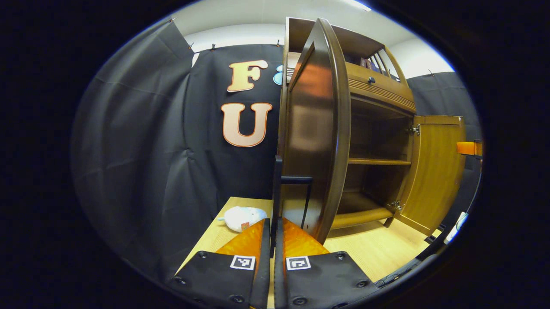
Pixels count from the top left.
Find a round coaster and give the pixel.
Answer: I don't see a round coaster.
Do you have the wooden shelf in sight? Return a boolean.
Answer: true
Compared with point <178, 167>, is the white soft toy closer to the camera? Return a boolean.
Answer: true
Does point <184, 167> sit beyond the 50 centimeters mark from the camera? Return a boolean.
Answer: true
